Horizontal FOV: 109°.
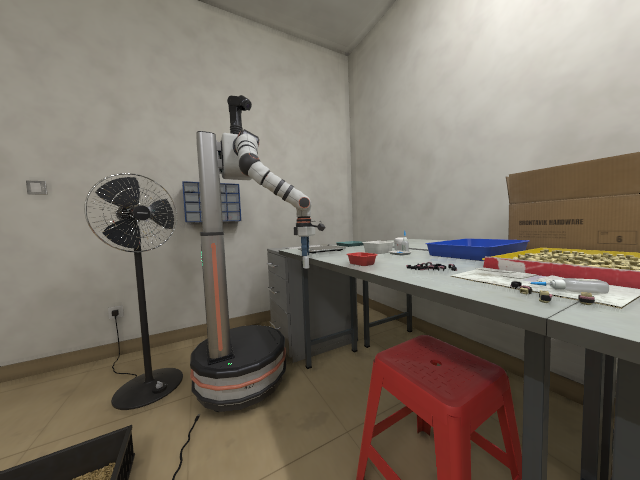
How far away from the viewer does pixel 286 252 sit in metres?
1.25

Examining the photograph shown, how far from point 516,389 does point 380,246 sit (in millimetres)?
1072

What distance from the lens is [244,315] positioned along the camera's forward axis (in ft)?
6.80

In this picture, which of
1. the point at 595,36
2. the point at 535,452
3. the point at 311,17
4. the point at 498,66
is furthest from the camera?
the point at 311,17

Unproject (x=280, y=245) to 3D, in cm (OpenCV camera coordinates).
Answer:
(-38.1, 5.3, 221.0)

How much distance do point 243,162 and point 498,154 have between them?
1400mm

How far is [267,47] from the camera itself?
2079 millimetres

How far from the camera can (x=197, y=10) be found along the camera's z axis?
1814 mm

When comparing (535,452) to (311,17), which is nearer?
(535,452)

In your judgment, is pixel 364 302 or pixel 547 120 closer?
pixel 547 120

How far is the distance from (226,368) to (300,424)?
41.9cm

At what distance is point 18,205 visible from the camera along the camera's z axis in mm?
1414

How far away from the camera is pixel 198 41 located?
182.6cm

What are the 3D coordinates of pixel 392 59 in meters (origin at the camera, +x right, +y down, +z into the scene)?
(0.616, -1.533, 1.944)

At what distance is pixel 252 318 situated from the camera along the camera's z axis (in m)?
2.10

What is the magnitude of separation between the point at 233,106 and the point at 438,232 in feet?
5.07

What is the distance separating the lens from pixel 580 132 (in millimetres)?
1031

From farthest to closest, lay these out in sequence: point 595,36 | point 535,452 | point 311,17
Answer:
1. point 311,17
2. point 595,36
3. point 535,452

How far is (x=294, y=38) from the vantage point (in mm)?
2194

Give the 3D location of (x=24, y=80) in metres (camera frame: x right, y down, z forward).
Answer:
(-1.814, -0.979, 1.405)

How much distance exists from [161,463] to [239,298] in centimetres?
122.4

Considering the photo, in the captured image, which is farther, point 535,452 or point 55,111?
point 55,111

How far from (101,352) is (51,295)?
49.6 cm
